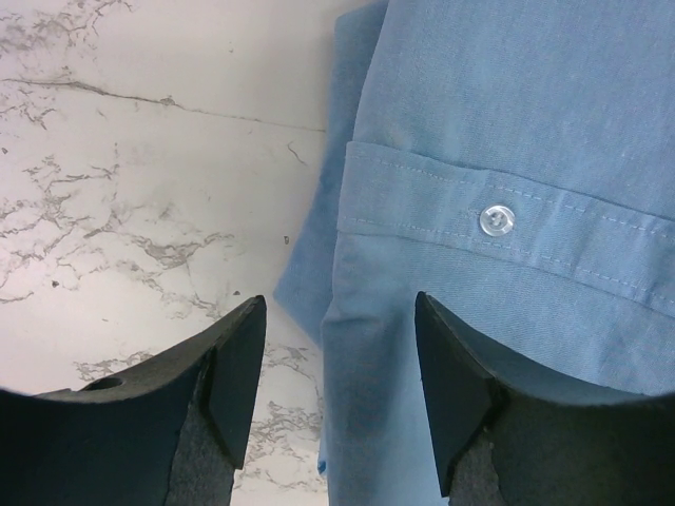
To be placed on the button at (498, 218), does the cloth at (533, 108) have to go down or up in the frame? down
Would you say the button at (498, 218) is wider than 3 cm? nope
